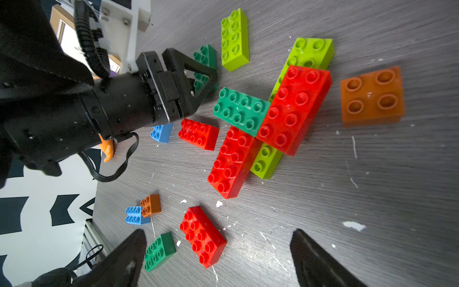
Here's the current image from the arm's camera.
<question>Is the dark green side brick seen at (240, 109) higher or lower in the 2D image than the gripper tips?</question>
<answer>Higher.</answer>
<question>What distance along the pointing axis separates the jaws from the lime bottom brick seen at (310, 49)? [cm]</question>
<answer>Approx. 10.2 centimetres.</answer>
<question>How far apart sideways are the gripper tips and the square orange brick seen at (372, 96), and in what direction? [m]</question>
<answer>Right 0.104 metres.</answer>
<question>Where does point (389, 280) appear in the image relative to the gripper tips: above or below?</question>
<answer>Below.</answer>
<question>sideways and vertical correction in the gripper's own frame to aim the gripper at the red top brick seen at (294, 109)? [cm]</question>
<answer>Right 5.8 centimetres, up 5.4 centimetres.</answer>
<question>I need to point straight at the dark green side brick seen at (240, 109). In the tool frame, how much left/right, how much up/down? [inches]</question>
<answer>Right 0.7 inches, up 1.7 inches.</answer>
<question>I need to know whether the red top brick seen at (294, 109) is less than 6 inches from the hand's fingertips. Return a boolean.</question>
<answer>True</answer>
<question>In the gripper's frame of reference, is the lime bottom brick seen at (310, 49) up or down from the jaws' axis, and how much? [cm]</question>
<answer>Up 9.5 centimetres.</answer>
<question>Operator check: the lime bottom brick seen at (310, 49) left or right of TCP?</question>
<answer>Right.</answer>
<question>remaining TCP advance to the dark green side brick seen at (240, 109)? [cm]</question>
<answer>Approx. 10.1 centimetres.</answer>
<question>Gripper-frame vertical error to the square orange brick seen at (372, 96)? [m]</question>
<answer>Up 0.066 metres.</answer>
